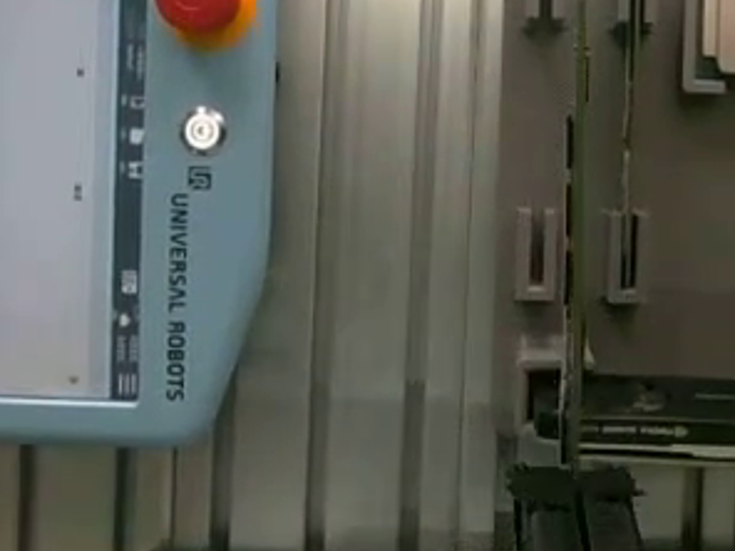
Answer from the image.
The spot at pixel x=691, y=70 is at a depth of 37 cm.
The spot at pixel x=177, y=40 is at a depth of 38 cm.
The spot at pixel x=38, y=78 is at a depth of 40 cm.
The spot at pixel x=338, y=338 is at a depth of 42 cm.
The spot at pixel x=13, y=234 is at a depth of 40 cm.
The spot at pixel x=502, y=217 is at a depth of 40 cm.
